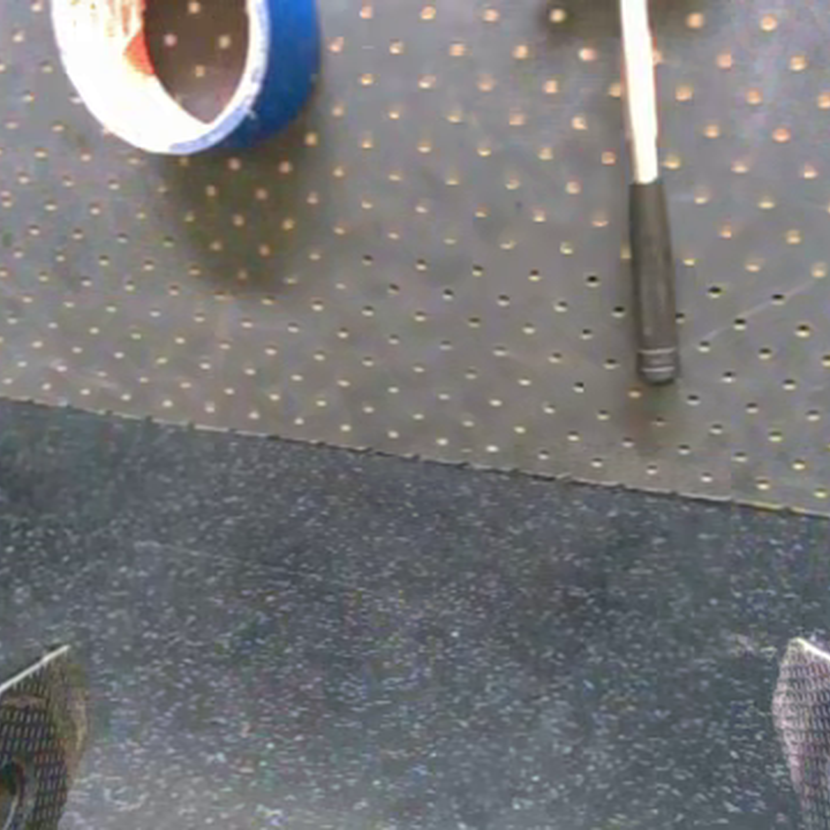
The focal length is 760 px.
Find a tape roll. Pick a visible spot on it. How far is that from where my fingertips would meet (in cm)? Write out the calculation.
Where the fingertips would meet: at (433, 654), depth ≈ 9.9 cm
Tape roll: at (238, 100), depth ≈ 28.6 cm
Ahead = object depth - fingertip depth = 28.6 - 9.9 = 18.7 cm
Right of the fingertips ≈ -7.4 cm
Down from the fingertips ≈ -15.3 cm
Straight-line distance = sqrt(ahead^2 + right^2 + down^2) = sqrt(18.7^2 + (-7.4)^2 + (-15.3)^2) = 25.3 cm
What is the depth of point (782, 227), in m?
0.292
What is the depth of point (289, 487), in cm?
37.3
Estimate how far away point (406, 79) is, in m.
0.306
